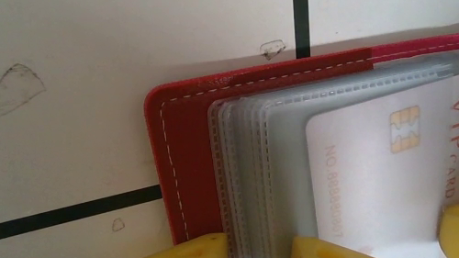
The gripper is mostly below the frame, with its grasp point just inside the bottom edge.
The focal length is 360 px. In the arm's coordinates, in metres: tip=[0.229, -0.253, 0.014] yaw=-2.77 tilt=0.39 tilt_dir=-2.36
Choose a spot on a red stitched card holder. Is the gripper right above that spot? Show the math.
Red stitched card holder: at (184, 173)
Going straight down, the gripper lands at: (260, 251)
Gap right in the picture ≈ -0.017 m
Gap up in the picture ≈ 0.024 m
Picture right, in the arm's axes = (cos(yaw), sin(yaw)) = (cos(-2.77), sin(-2.77)) = (-0.932, -0.363)
Picture up, in the arm's axes = (-sin(yaw), cos(yaw)) = (0.363, -0.932)
Move = gap right × picture right + gap up × picture up = -0.017 × (-0.932, -0.363) + 0.024 × (0.363, -0.932) = (0.025, -0.016) m
New position = tip + move = (0.229, -0.253) + (0.025, -0.016) = (0.254, -0.269) m
Distance to move = √(0.025² + (-0.016)²) = 0.030 m
Lined up (within 0.02 m)? 0.030 ≥ 0.02, so no
